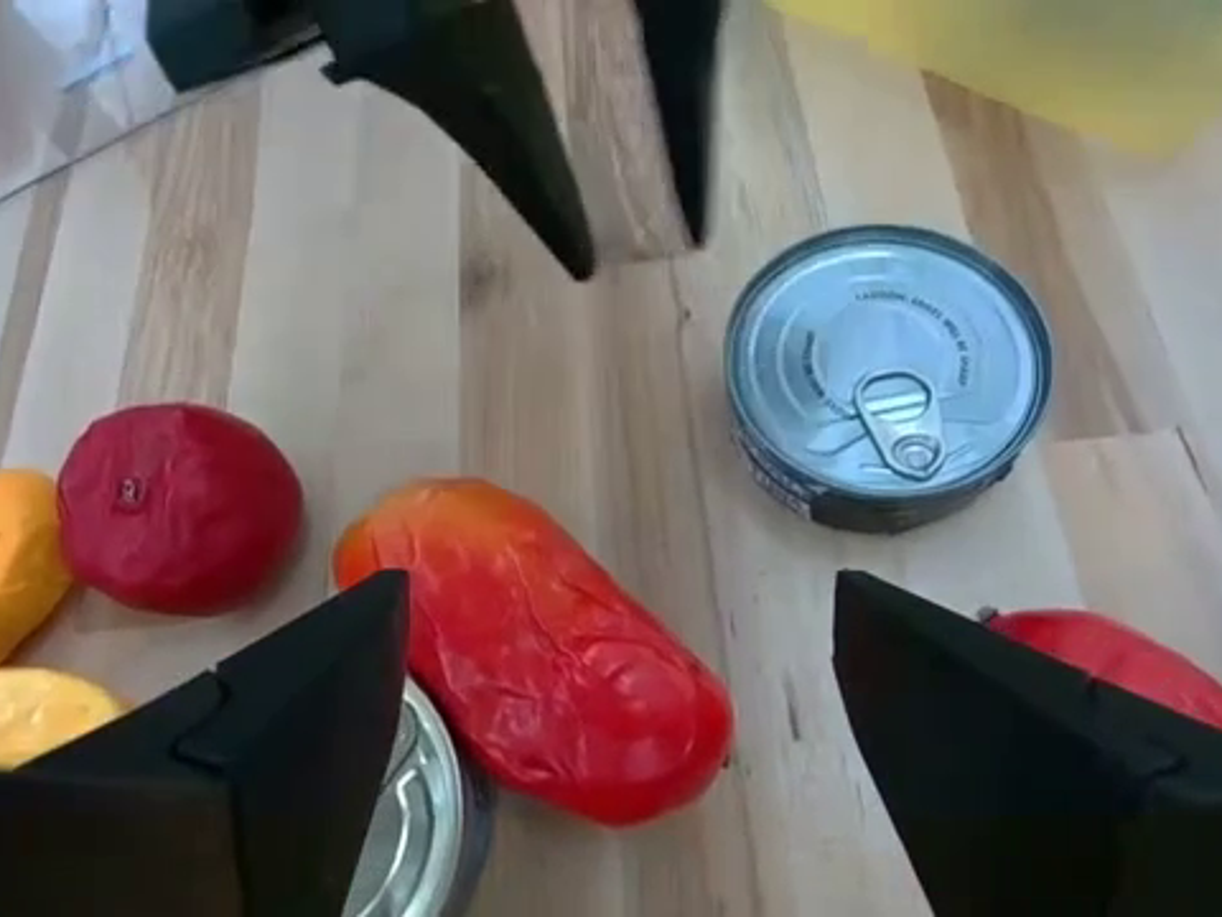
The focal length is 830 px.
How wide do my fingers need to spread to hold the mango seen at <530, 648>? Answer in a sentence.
The width of the mango seen at <530, 648> is 5.2 centimetres.
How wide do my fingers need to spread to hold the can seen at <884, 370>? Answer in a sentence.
The width of the can seen at <884, 370> is 8.2 centimetres.
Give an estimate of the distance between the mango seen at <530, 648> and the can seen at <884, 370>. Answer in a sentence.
The mango seen at <530, 648> and the can seen at <884, 370> sit about 12.1 centimetres from each other.
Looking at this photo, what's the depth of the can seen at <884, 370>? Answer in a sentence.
The z-distance from the camera to the can seen at <884, 370> is 22.5 centimetres.
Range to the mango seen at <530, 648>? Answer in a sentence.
The mango seen at <530, 648> sits 19.4 centimetres from the camera.
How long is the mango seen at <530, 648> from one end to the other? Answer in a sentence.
Measured along its longest side, the mango seen at <530, 648> is about 10.6 centimetres.
